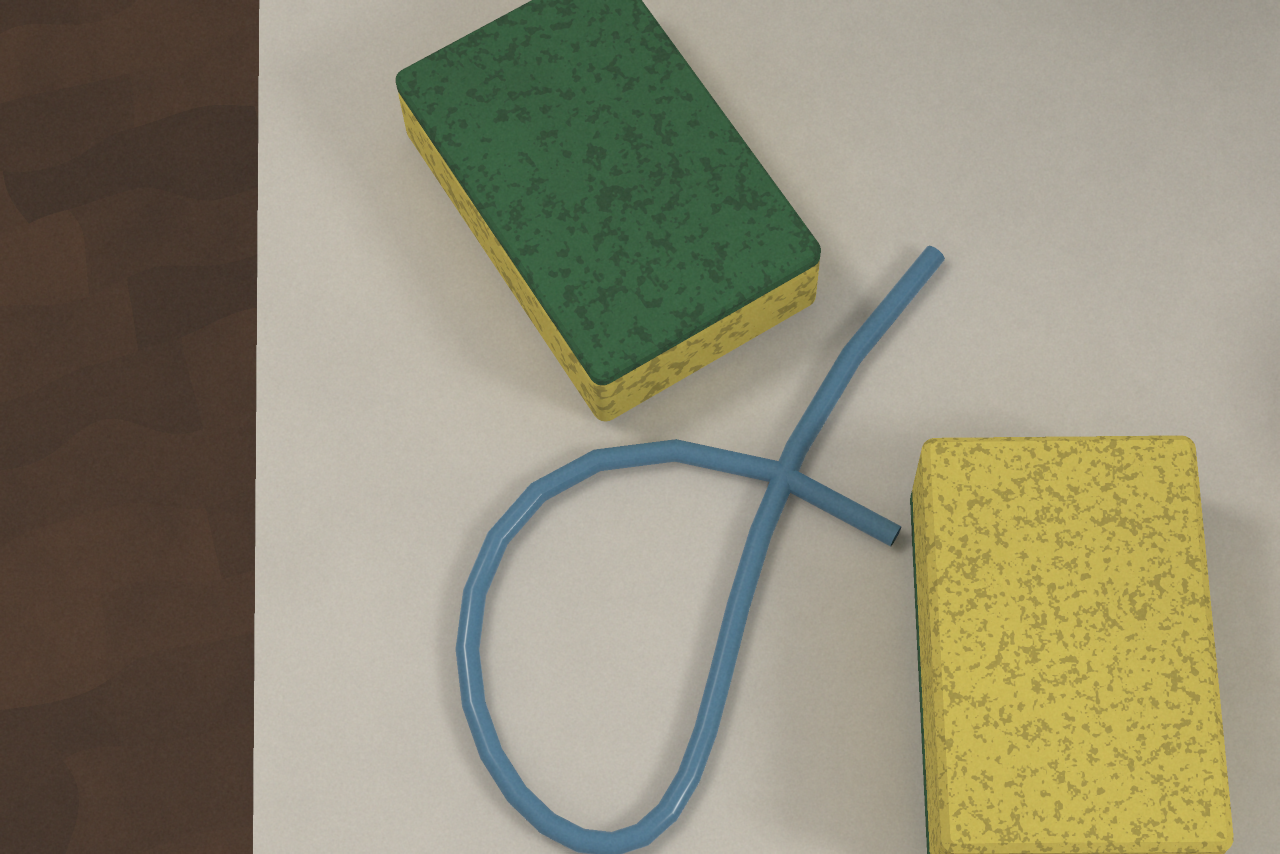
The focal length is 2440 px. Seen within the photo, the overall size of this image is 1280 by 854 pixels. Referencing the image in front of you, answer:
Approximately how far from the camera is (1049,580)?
606 mm

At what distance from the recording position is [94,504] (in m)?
1.48

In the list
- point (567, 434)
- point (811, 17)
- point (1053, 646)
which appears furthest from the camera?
point (811, 17)

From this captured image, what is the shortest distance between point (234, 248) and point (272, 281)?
873mm

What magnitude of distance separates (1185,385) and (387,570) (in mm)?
223

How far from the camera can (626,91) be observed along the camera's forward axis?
67.0 centimetres

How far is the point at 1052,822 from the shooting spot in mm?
583

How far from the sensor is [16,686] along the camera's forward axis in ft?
4.70

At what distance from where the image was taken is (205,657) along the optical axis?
4.718 feet

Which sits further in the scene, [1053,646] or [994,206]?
[994,206]

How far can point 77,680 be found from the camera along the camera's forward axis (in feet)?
4.71

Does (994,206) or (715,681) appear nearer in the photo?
(715,681)

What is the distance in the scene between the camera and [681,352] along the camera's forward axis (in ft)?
2.14

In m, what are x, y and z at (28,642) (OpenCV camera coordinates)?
(-0.362, 0.128, 1.444)

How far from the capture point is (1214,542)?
65.0 centimetres

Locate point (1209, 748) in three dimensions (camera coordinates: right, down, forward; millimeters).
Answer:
(138, 78, 589)

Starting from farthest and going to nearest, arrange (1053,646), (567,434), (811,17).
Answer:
(811,17)
(567,434)
(1053,646)

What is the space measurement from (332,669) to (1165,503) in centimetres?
21.9

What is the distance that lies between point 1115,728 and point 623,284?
0.17m

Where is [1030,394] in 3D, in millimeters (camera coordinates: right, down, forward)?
(107, -9, 668)

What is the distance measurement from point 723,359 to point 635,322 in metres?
0.04

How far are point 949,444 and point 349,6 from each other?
23.1cm

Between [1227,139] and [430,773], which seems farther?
[1227,139]
